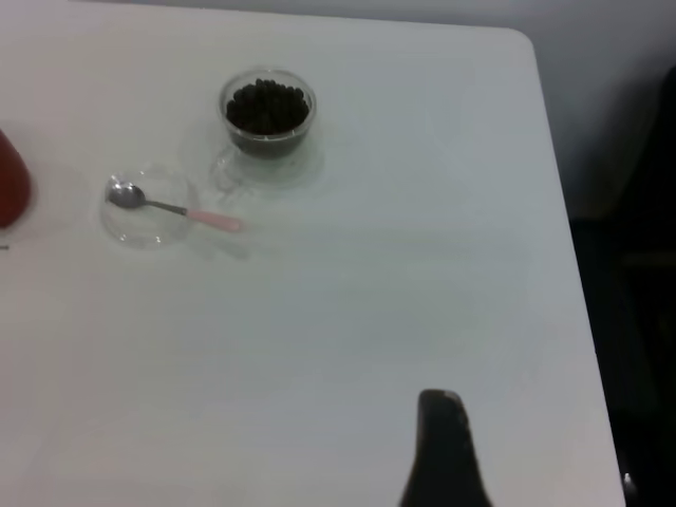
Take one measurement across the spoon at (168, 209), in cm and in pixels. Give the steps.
Physical size: about 12.4 cm
Opposite edges: (108, 189), (234, 231)
Size in the image = sqrt((234 - 108)^2 + (231 - 189)^2) = 133 px
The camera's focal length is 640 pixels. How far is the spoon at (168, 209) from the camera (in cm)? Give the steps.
Distance = focal length * physical size / size in the image = 640 * 12.4 / 133 = 59.7 cm
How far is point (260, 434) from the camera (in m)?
0.497
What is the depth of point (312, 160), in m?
0.638
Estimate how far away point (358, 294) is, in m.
0.564
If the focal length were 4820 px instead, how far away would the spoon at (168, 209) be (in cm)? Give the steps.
Distance = focal length * physical size / size in the image = 4820 * 12.4 / 133 = 449.4 cm
